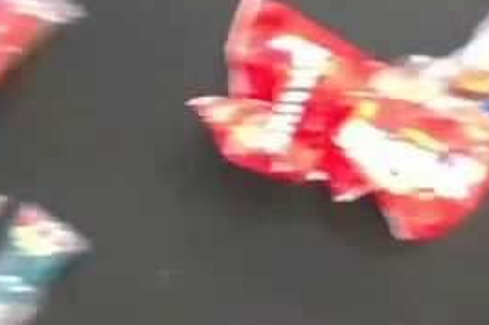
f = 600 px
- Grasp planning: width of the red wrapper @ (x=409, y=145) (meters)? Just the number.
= 0.071
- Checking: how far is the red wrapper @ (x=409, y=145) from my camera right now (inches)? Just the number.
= 10.6
